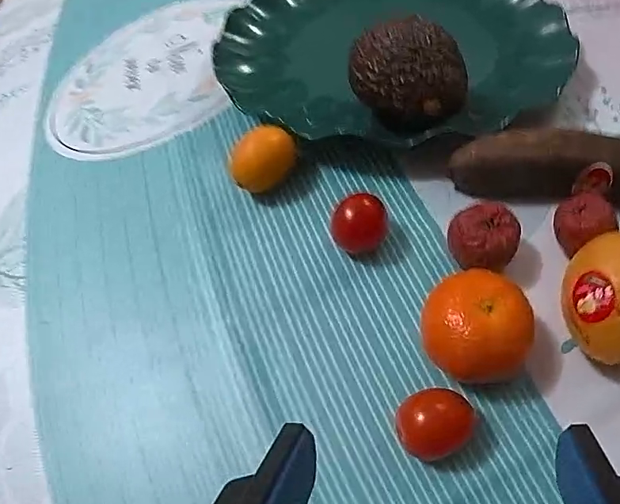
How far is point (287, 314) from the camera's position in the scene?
0.728 feet

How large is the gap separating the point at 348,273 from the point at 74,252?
166mm

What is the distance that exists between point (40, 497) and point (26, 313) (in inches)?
4.12

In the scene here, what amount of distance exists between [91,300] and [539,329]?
22.8 cm

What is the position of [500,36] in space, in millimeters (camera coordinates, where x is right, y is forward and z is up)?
(126, 307, 159)

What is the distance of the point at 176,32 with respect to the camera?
38.2cm

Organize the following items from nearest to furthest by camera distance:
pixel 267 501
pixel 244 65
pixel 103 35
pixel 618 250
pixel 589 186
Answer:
pixel 267 501 → pixel 618 250 → pixel 589 186 → pixel 244 65 → pixel 103 35

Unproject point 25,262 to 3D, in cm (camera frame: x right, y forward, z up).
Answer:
(-18.4, 27.4, -0.1)

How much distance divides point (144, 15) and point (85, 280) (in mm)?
293

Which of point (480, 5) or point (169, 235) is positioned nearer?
point (169, 235)

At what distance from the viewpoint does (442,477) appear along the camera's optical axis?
17.1cm

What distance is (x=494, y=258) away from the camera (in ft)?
0.646

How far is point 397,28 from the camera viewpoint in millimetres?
232

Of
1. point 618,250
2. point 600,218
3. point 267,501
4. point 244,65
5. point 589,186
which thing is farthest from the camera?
point 244,65

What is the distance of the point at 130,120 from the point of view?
324mm

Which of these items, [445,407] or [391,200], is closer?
[445,407]

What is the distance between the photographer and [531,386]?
0.184m

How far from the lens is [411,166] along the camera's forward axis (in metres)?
0.257

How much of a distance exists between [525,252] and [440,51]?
110 millimetres

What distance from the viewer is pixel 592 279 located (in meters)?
0.162

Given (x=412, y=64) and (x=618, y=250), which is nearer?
(x=618, y=250)

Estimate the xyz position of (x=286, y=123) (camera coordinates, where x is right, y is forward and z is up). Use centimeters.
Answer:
(-1.5, 25.4, 6.8)

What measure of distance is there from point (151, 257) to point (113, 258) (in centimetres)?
2.6
